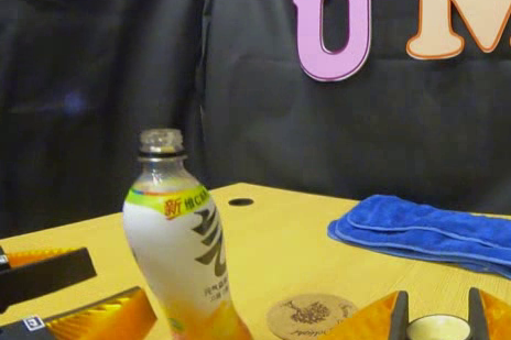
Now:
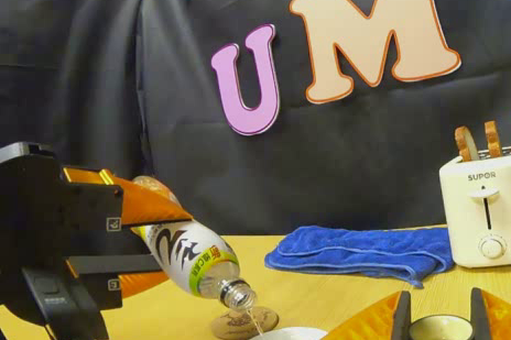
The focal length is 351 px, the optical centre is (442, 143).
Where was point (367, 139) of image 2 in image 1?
[464, 107]
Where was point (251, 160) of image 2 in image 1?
[320, 108]
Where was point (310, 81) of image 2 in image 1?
[413, 33]
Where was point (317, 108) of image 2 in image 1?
[414, 64]
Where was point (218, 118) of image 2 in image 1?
[290, 57]
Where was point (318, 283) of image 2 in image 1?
[404, 269]
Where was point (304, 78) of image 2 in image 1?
[406, 29]
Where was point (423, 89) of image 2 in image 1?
out of view
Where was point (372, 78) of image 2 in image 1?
[487, 43]
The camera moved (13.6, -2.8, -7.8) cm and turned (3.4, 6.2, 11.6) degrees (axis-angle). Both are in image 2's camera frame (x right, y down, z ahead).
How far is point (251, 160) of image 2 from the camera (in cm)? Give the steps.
In image 1: (320, 108)
Lens distortion: too large to triangulate
Depth by eye ≈ 88.1 cm
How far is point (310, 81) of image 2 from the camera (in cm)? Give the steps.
In image 1: (413, 33)
Lens distortion: too large to triangulate
Depth by eye ≈ 83.5 cm
